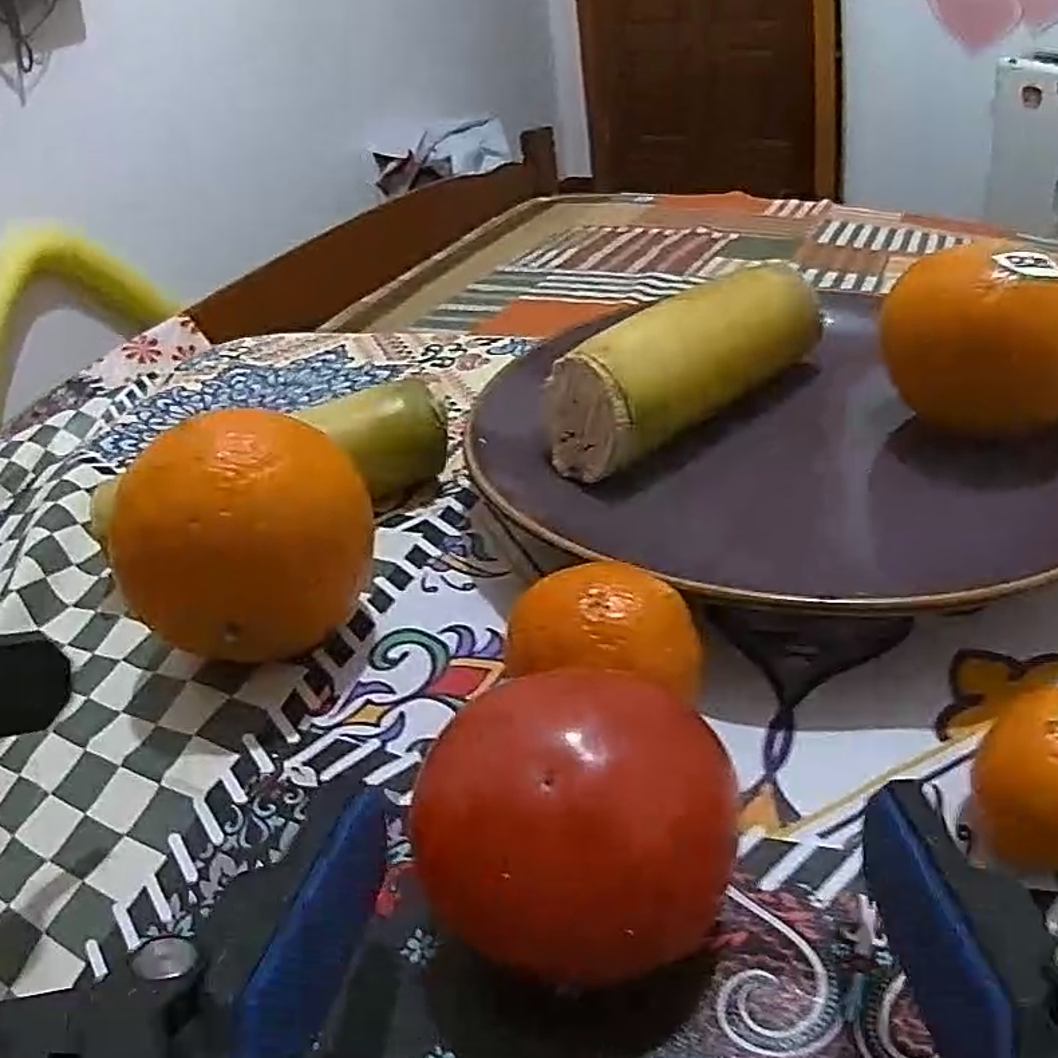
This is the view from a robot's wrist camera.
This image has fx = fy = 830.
[request] If a tracker's offset is estimated x minus true x (rightward positive), and it put the estimate on the stickered orange at column 989, row 342 when the truth was the red tomato at column 573, row 828, is the offset negative or positive?
[reply] positive
[request] Tearing strips off a print of this image starting at its top, which of the stickered orange at column 989, row 342 or the red tomato at column 573, row 828 is torn away first?
[reply] the stickered orange
[request] Would it be a mistake to describe the stickered orange at column 989, row 342 as being to the left of the red tomato at column 573, row 828 in this photo?
[reply] yes
[request] Suppose both were swapped for identical balls at the same spots. Which ball would appear larger, the stickered orange at column 989, row 342 or the red tomato at column 573, row 828?
[reply] the red tomato
[request] Which of the red tomato at column 573, row 828 or the stickered orange at column 989, row 342 has the larger y coordinate if y increases upward in the image?
[reply] the stickered orange
